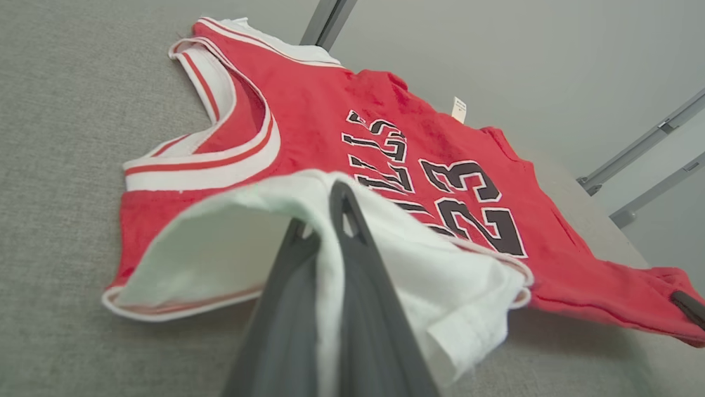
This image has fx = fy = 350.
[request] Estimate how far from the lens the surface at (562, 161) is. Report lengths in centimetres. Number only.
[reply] 110.9
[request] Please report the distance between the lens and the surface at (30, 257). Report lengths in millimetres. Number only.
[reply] 126
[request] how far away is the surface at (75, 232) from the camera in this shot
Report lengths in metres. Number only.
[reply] 0.140
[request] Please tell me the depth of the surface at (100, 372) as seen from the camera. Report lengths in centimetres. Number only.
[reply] 12.1
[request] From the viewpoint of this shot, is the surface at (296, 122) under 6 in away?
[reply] No.
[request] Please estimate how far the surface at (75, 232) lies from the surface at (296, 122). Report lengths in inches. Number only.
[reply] 6.2
